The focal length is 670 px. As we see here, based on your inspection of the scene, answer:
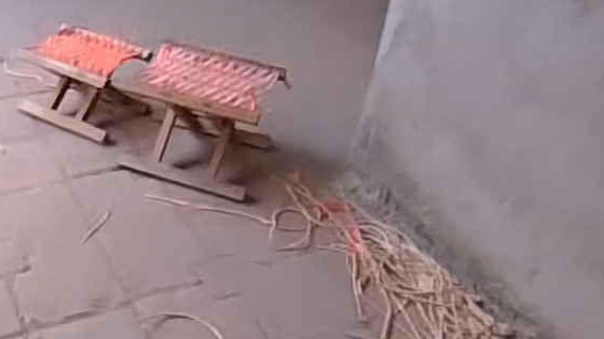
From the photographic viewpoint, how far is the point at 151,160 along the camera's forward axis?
1620 millimetres

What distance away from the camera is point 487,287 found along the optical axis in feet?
4.862

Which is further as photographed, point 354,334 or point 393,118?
point 393,118

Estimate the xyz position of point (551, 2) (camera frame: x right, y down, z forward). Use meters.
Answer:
(0.399, -0.278, 1.224)

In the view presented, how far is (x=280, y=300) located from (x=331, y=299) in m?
0.117

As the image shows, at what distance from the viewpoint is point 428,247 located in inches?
62.35

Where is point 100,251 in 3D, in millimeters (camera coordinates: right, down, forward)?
(-419, 172, 1348)

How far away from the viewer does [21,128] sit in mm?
1661

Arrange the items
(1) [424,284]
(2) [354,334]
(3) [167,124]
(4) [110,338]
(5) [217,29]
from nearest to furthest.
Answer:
1. (4) [110,338]
2. (2) [354,334]
3. (1) [424,284]
4. (3) [167,124]
5. (5) [217,29]

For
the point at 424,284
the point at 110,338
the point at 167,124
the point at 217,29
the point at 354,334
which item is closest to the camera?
the point at 110,338

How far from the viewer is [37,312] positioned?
3.857 feet

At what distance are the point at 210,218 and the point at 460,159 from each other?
1.749 ft

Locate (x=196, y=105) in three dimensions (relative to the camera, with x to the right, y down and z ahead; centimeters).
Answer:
(-24.1, -14.7, 150.8)

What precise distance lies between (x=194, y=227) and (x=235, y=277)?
6.23 inches

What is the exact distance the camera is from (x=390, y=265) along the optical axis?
154.1cm

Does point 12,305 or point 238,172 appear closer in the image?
point 12,305

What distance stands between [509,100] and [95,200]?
2.865 ft

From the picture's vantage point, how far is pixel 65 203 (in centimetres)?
145.8

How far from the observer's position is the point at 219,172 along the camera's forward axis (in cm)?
165.3

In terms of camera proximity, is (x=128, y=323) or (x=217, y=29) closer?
(x=128, y=323)

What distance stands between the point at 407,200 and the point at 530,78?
41.2cm

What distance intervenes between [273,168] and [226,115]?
302 millimetres

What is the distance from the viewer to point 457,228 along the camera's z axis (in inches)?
59.64
